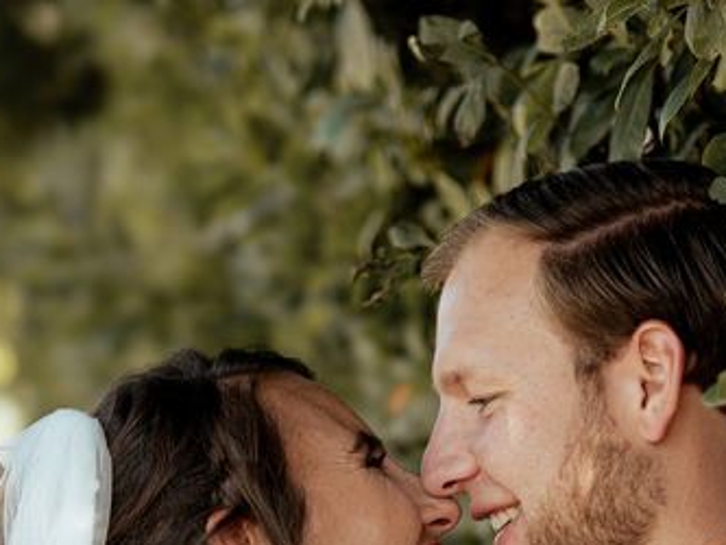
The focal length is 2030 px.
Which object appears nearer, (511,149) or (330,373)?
(511,149)

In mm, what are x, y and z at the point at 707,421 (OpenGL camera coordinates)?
(404, -175, -2357)

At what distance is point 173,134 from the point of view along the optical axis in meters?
6.72

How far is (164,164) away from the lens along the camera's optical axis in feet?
22.6

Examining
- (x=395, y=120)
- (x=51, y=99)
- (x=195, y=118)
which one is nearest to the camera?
(x=395, y=120)

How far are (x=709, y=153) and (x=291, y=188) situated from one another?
2292 millimetres

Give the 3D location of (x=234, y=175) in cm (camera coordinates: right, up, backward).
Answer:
(-30, 23, -483)

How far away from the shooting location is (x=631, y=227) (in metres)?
2.44

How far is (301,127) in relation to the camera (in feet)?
14.4

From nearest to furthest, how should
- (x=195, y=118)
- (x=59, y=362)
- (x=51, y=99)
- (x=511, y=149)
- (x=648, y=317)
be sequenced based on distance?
1. (x=648, y=317)
2. (x=511, y=149)
3. (x=195, y=118)
4. (x=59, y=362)
5. (x=51, y=99)

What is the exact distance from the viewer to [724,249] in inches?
95.5

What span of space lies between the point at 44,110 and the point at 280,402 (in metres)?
6.57

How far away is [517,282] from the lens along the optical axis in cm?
246

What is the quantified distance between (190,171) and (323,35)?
2.52m

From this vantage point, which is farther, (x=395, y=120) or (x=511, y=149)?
(x=395, y=120)

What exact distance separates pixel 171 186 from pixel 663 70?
4515mm

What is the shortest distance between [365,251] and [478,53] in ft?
2.14

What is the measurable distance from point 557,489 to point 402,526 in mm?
365

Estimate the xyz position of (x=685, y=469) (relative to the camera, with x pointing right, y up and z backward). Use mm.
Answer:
(374, -229, -2330)

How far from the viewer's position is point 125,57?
7.07m

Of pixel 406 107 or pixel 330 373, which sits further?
pixel 330 373

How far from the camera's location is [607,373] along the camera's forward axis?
2.37m

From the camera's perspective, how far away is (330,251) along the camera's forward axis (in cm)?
425
